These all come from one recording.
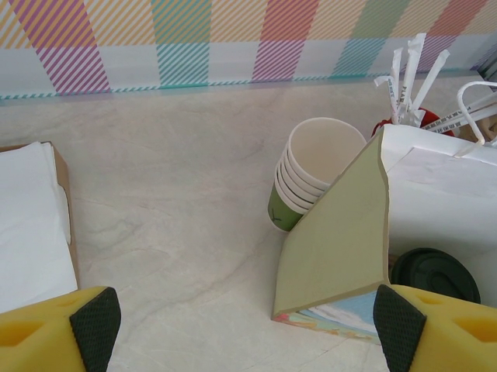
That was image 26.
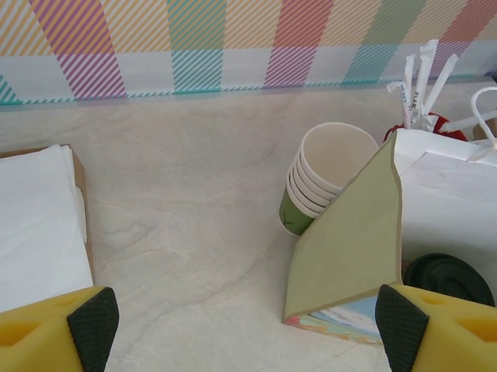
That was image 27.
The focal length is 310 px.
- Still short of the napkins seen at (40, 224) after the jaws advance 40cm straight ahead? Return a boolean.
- false
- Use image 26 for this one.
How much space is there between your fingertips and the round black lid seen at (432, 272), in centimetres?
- The distance separating the round black lid seen at (432, 272) from the fingertips is 30.3cm.
